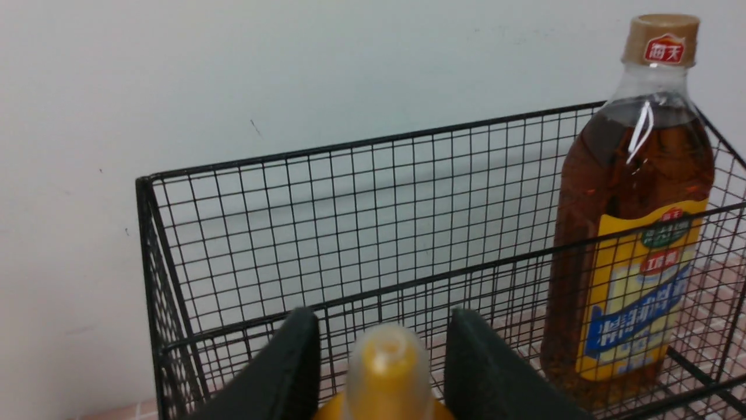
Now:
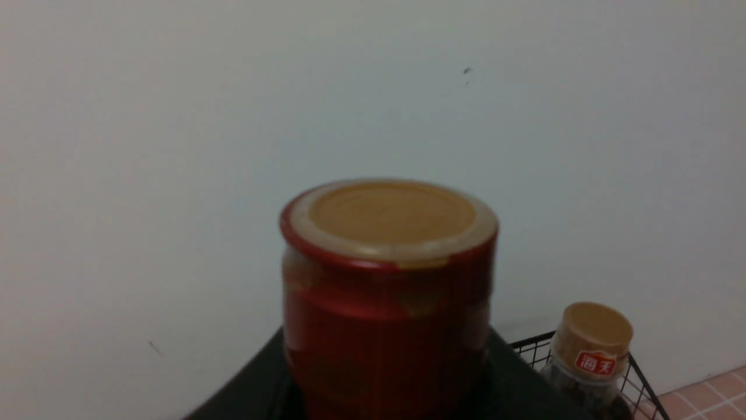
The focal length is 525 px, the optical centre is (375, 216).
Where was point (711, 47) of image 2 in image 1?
out of view
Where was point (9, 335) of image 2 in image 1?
[139, 89]
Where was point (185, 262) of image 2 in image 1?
[281, 27]
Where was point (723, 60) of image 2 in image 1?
out of view
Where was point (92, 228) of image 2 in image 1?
out of view
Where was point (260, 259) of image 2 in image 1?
[344, 32]
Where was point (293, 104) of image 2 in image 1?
out of view
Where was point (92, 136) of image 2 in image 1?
out of view
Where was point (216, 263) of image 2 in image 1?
[307, 31]
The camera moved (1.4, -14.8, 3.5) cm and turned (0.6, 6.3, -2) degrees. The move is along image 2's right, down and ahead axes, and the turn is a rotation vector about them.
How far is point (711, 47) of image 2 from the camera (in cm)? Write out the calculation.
Match in image 1: out of view, so can't triangulate
Estimated depth ≈ 36.8 cm
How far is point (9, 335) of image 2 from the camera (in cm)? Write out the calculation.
Match in image 1: (139, 89)
Lens distortion: small
Corrected for the turn = (139, 89) rotated by (-0.6, -6.3, 2) degrees = (71, 78)
Disparity in y = 78 - 335 = -257 px
Pixels from centre = 78 - 216 = -138 px
Depth = (focal length * move down - pixels from centre * move ahead) / disparity = (525 * (-14.8) - (-138) * 3.5) / (-257) = (-7770 - (-483)) / (-257) = -7287 / (-257) = 28.4 cm
